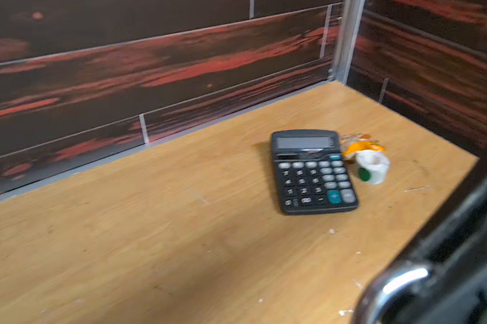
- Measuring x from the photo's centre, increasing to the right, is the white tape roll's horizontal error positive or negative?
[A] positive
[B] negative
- [A]
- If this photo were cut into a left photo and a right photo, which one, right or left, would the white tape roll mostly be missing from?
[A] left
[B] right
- [A]
